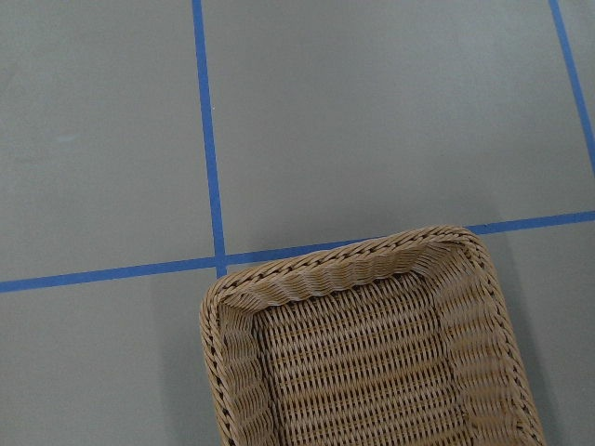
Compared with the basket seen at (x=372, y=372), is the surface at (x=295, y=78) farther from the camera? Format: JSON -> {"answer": true}
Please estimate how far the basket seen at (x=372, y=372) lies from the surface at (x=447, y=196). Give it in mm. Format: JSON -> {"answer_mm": 194}
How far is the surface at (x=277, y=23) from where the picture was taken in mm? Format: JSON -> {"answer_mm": 482}
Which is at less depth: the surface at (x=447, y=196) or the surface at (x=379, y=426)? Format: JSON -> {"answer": "surface at (x=379, y=426)"}
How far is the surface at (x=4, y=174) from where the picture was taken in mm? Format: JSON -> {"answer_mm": 436}
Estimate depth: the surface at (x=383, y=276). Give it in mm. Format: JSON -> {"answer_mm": 407}
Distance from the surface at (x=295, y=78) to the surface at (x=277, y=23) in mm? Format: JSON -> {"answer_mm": 70}
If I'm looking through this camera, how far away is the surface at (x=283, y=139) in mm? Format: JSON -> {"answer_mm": 454}
